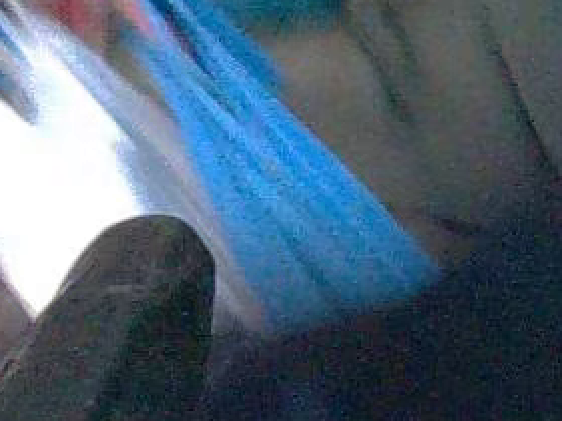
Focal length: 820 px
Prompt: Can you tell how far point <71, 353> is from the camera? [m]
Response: approximately 0.070 metres

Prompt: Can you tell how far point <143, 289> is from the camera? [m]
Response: approximately 0.081 metres

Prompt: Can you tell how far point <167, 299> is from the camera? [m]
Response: approximately 0.083 metres

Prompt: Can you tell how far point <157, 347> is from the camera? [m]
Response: approximately 0.078 metres

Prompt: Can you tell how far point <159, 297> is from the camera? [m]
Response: approximately 0.082 metres

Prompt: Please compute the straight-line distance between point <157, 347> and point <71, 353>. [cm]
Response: approximately 1.0 centimetres

